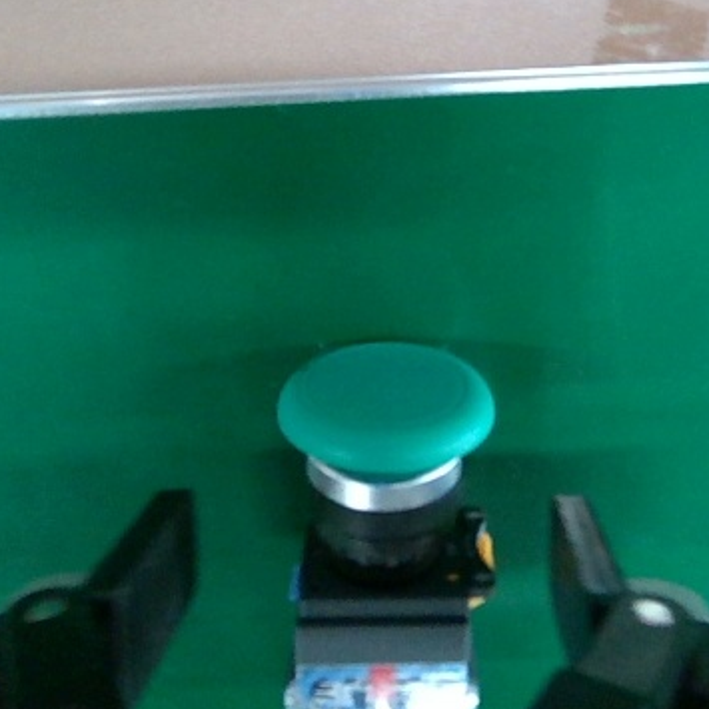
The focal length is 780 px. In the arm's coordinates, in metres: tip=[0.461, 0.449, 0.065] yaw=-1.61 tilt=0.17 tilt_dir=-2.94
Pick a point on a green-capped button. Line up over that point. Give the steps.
Green-capped button: at (386, 454)
Spot straight below the gripper: (377, 528)
Error right in the picture ≈ 0.003 m
Error up in the picture ≈ 0.032 m
Picture right, in the arm's axes = (cos(yaw), sin(yaw)) = (cos(-1.61), sin(-1.61)) = (-0.039, -0.999)
Picture up, in the arm's axes = (-sin(yaw), cos(yaw)) = (0.999, -0.039)
Move = error right × picture right + error up × picture up = 0.003 × (-0.039, -0.999) + 0.032 × (0.999, -0.039) = (0.032, -0.004) m
Target = tip + move = (0.461, 0.449) + (0.032, -0.004) = (0.493, 0.445) m
Length of the move = √(0.032² + (-0.004)²) = 0.032 m
Lined up before moving (within 0.02 m)? 0.032 ≥ 0.02, so no
